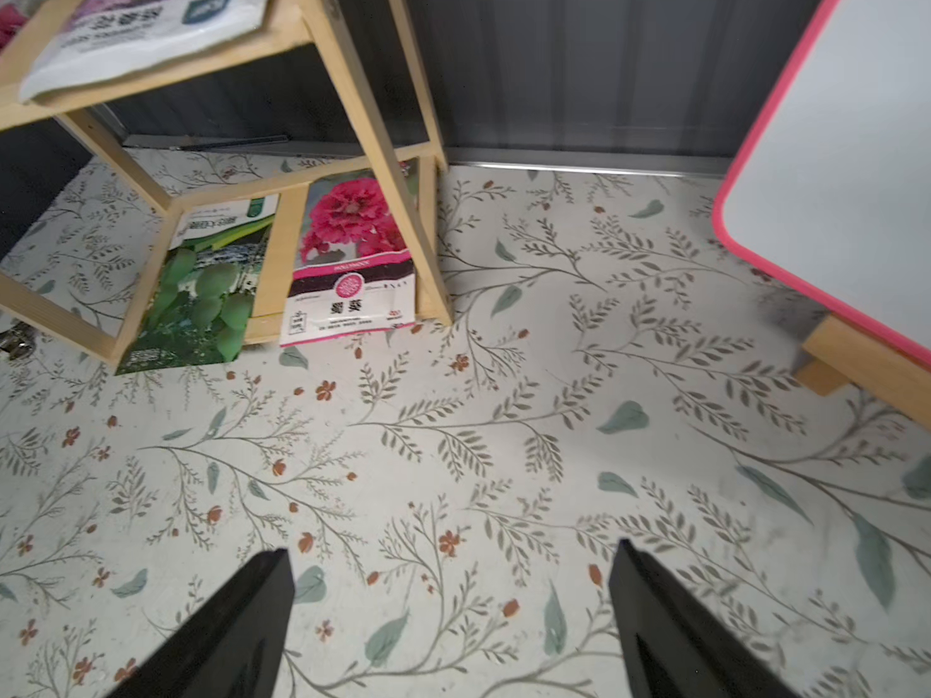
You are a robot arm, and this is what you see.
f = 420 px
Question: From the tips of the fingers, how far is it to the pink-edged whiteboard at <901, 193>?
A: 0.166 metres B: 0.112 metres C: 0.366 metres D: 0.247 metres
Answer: D

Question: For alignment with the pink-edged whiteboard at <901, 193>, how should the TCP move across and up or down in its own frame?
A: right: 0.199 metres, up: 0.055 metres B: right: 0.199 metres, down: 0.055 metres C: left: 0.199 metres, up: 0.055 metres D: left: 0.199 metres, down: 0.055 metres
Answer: A

